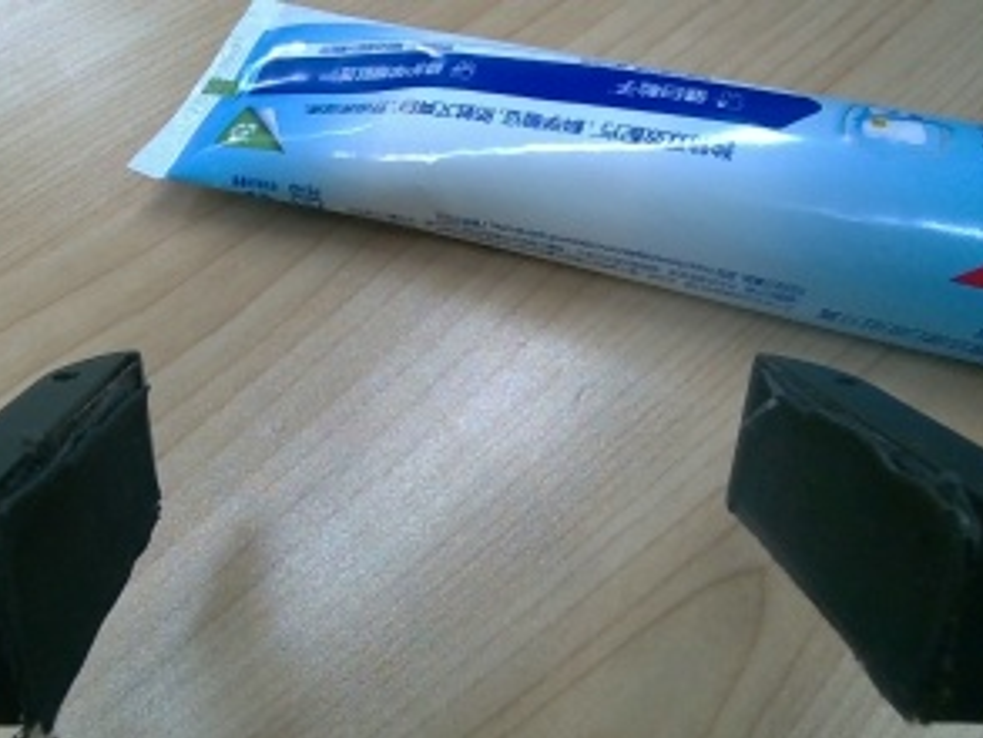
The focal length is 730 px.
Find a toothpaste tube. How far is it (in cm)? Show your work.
Position in the image: (890, 226)
Edge pixels: (620, 273), (664, 73)
Span in the image = √((664 - 620)² + (273 - 73)²) = 205 px
Real span ≈ 3.5 cm
Distance from the camera = focal length × real span / span in the image = 730 × 3.5 / 205 = 12.5 cm
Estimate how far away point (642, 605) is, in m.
0.12
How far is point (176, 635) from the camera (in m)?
0.12
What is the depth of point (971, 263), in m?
0.11
